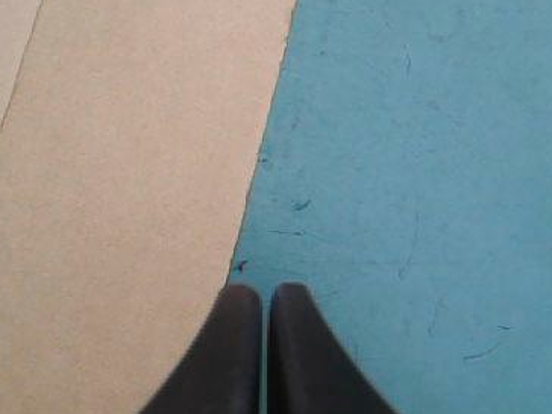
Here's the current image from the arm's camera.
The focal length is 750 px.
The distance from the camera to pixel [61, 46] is 289 millimetres.
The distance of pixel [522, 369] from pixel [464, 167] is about 79 millimetres.
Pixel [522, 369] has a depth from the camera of 295 millimetres.
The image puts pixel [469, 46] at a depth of 308 millimetres.
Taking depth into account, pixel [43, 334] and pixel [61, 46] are 110 millimetres apart.
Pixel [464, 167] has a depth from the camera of 302 millimetres.
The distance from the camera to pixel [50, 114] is 285 millimetres.
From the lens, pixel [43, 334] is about 276 millimetres away.
